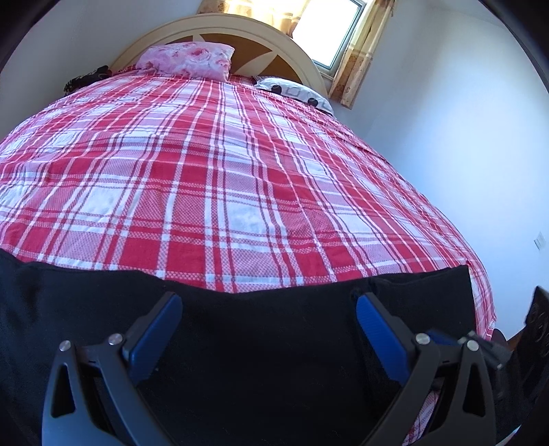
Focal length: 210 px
Please tell me whether the dark pants at (260, 360) or the big bed at (240, 171) is farther from the camera. Answer: the big bed
How far off is point (353, 394) from whoever took this picture? Answer: 0.115 m
Between the big bed at (240, 171) and the dark pants at (260, 360), how far is it? Answer: 0.246 m
Judging from the image, how far is point (142, 77) from point (169, 309)? Answer: 1.119 m
Point (142, 77) and point (277, 152): which of them is farther from the lens? Answer: point (142, 77)
